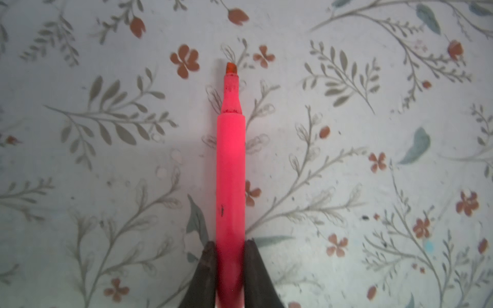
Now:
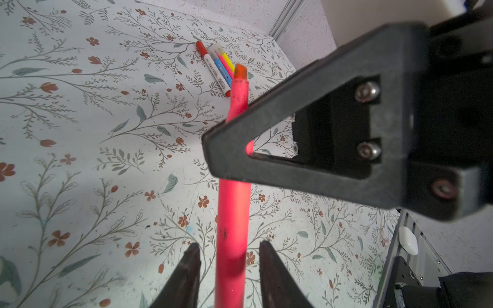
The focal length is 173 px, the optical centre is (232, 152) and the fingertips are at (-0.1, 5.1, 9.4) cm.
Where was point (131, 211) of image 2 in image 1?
[344, 181]
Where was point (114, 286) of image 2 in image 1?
[308, 290]
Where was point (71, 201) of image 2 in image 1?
[265, 138]
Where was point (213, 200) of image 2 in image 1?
[486, 206]
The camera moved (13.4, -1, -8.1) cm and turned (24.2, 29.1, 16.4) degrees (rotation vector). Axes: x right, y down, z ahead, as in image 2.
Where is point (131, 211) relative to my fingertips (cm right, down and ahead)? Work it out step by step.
Same point in image 1: (344, 181)
Lens distortion: small
Without the rotation = (344, 181) rotated by (-24.2, -29.1, -16.4) degrees = (263, 232)
Parallax in x = 263 - 131 = 132 px
Pixels from centre = 263 - 232 = 31 px
Depth = (focal length * move right - pixels from centre * move ahead) / parallax = (173 * 13.4 - 31 * (-8.1)) / 132 = (2318.2 - (-251.1)) / 132 = 2569.3 / 132 = 19.5 cm
Right of the camera: about -11.3 cm
Down from the camera: about 6.2 cm
From the fingertips = (right, down, depth) - fingertips = (-11.3, 6.2, 19.5) - (-0.1, 5.1, 9.4) = (-11.2, 1.1, 10.1) cm
Between the fingers? no
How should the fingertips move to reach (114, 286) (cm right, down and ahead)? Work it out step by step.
Same point in image 1: (308, 290)
Lens distortion: small
Without the rotation = (308, 290) rotated by (-24.2, -29.1, -16.4) degrees = (289, 396)
Parallax in x = 289 - 114 = 175 px
Pixels from centre = 289 - 232 = 57 px
Depth = (focal length * move right - pixels from centre * move ahead) / parallax = (173 * 13.4 - 57 * (-8.1)) / 175 = (2318.2 - (-461.7)) / 175 = 2779.9 / 175 = 15.9 cm
Right of the camera: about -10.8 cm
Down from the camera: about 11.6 cm
From the fingertips = (right, down, depth) - fingertips = (-10.8, 11.6, 15.9) - (-0.1, 5.1, 9.4) = (-10.7, 6.5, 6.5) cm
Between the fingers? no
